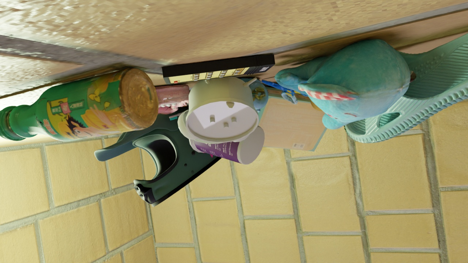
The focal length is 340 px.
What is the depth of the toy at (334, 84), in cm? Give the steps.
Edge pixels: (281, 86), (391, 45)
Actual span ≈ 15.4 cm
Span in the image = √((391 - 281)² + (86 - 45)²) = 117 px
Distance = focal length × actual span / span in the image = 340 × 15.4 / 117 = 44.8 cm
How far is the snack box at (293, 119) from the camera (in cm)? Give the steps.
Edge pixels: (259, 125), (323, 125)
Actual span ≈ 14.8 cm
Span in the image = 323 - 259 = 64 px
Distance = focal length × actual span / span in the image = 340 × 14.8 / 64 = 78.6 cm
